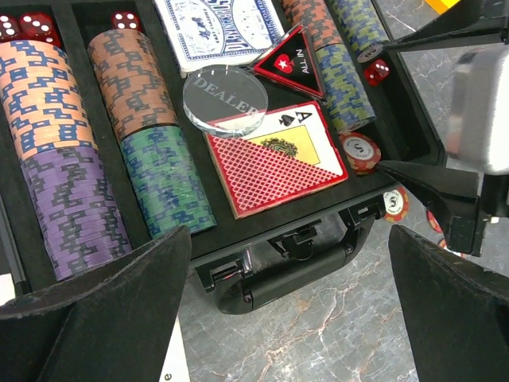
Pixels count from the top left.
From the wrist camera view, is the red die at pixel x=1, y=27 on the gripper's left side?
yes

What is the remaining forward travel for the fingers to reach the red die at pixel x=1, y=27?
The red die at pixel x=1, y=27: 5.1 inches.

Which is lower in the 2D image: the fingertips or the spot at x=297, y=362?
The spot at x=297, y=362 is lower in the 2D image.

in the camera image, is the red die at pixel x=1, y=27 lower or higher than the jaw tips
In the camera image, the red die at pixel x=1, y=27 appears higher than the jaw tips.

